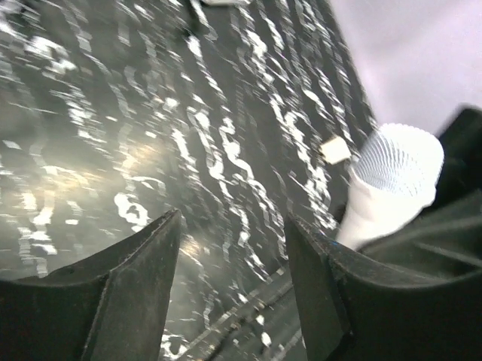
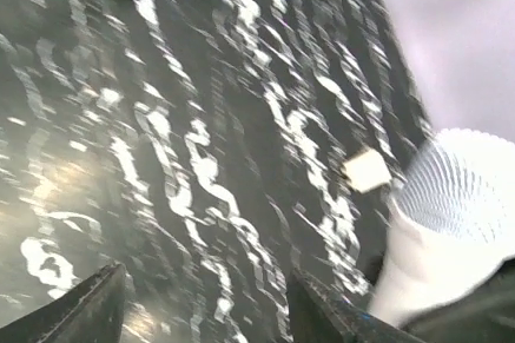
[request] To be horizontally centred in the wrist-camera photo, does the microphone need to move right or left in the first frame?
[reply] Left
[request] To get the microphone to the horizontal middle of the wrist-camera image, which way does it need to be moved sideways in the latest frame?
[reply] Left
